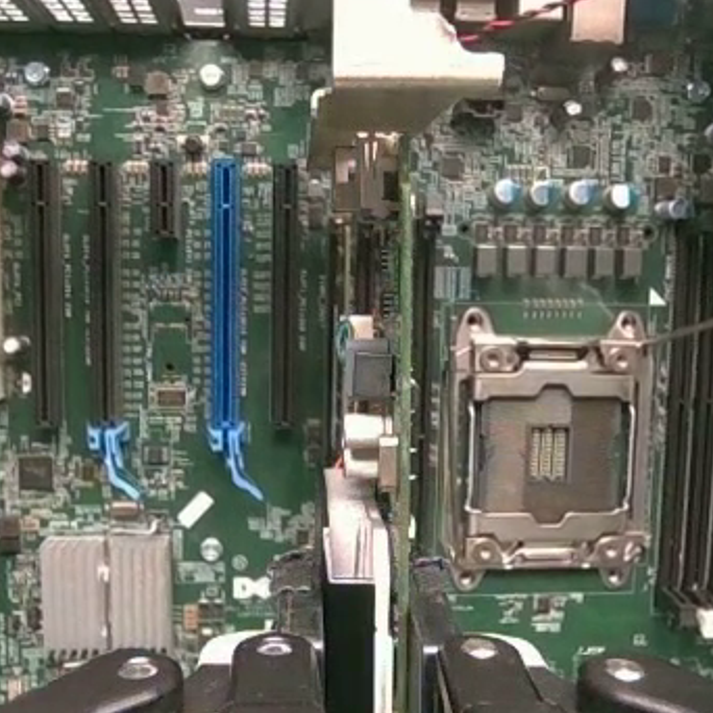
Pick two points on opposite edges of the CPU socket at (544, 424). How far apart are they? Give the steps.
Physical span ~ 8.3 cm
Endpoints: (541, 568), (547, 338)
Span in the image = sqrt((547 - 541)**2 + (568 - 338)**2) = 230 px
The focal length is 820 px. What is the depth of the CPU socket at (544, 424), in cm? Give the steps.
Depth = focal length * physical span / span in the image = 820 * 8.3 / 230 = 29.6 cm
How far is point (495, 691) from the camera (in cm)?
10.1
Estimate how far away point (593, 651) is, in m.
0.306
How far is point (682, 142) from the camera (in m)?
0.290
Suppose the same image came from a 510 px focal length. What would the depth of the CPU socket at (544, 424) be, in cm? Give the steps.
Depth = focal length * physical span / span in the image = 510 * 8.3 / 230 = 18.4 cm
